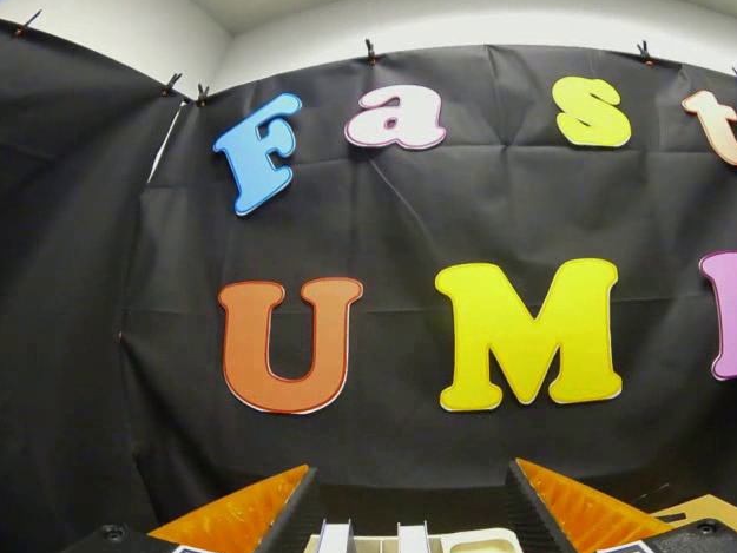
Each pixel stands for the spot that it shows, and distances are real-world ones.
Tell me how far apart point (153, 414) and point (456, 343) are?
66.4 centimetres

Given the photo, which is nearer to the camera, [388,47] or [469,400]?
[469,400]

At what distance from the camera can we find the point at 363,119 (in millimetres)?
762

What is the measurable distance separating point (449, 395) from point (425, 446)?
0.366 ft

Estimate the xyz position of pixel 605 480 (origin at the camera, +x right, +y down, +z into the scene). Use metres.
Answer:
(0.428, 0.422, 0.486)

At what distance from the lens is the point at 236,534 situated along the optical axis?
84 mm

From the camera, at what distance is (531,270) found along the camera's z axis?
58.5 cm

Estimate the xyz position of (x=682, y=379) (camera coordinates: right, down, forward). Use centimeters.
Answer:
(56.3, 19.9, 47.5)

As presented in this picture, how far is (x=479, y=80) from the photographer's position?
2.361 ft

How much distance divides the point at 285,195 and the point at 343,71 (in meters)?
0.42

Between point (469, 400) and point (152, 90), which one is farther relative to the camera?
point (152, 90)

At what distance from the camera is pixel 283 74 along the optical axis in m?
0.87

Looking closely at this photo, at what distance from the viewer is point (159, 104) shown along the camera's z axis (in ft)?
2.68

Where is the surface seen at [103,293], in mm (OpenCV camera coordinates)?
(-579, 23, 662)

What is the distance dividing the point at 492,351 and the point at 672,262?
40.4 cm

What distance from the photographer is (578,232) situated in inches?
22.87

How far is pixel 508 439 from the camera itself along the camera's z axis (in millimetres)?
544

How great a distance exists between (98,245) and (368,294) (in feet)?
1.99

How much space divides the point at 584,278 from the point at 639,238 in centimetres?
15.3

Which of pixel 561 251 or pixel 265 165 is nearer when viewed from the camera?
pixel 561 251

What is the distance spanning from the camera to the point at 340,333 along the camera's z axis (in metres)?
0.64
